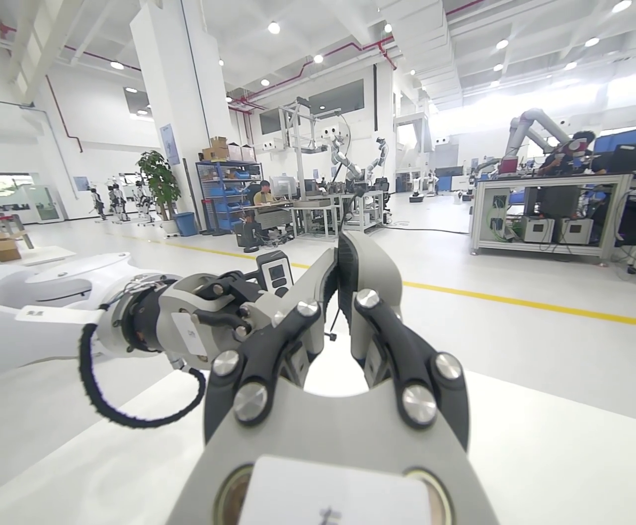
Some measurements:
Measured from the camera, is point [114, 107] farther than point [382, 343]?
yes
Estimate the true distance between point [114, 107] and point [340, 201]. (Unit: meters) Leave out the unit.
6.81
Which is further off, point [117, 48] or point [523, 273]?
point [117, 48]
Between point [556, 208] and point [340, 201], which is further from where the shot was taken?
point [340, 201]
Depth of point [409, 164] from the viewer? (Unit: meters) Leave out the unit.
6.47
